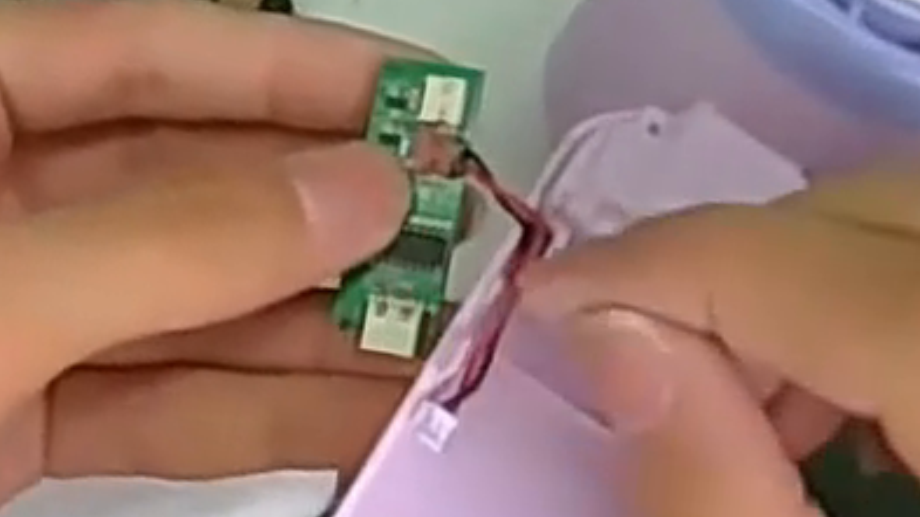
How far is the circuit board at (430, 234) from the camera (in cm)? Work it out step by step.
Edge pixels: (437, 61), (384, 356)
Actual size ≈ 4.0 cm
Apparent size = √((437 - 384)² + (356 - 61)²) = 300 px
Focal length ≈ 1690 px
Depth = focal length · actual size / apparent size = 1690 · 4.0 / 300 = 22.5 cm
